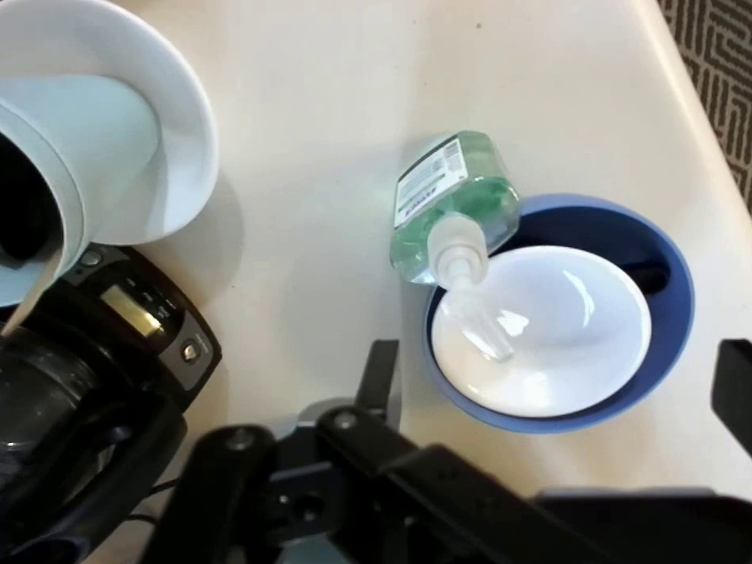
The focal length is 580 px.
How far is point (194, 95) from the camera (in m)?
0.320
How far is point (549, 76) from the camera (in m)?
0.352
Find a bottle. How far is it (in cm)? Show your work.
Location: (456, 200)
Edges: (392, 242), (499, 246)
Size in the image = sqrt((499 - 392)**2 + (246 - 242)**2) = 107 px
Physical size ~ 5.4 cm
Distance from the camera = focal length * physical size / size in the image = 580 * 5.4 / 107 = 29.3 cm
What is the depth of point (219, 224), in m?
0.388
